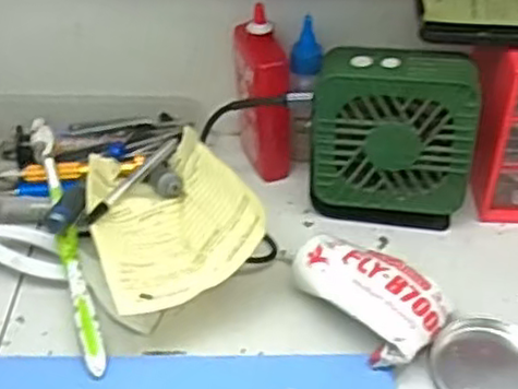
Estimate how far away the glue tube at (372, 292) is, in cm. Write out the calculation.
Endpoints: (315, 235), (423, 348)
Actual size ≈ 8.9 cm
Apparent size = sqrt((423 - 315)^2 + (348 - 235)^2) = 156 px
Focal length ≈ 740 px
Depth = focal length * actual size / apparent size = 740 * 8.9 / 156 = 42.2 cm
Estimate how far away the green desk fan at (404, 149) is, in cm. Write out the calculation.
Endpoints: (396, 48), (396, 226)
Actual size ≈ 11.2 cm
Apparent size = 226 - 48 = 178 px
Depth = focal length * actual size / apparent size = 740 * 11.2 / 178 = 46.6 cm
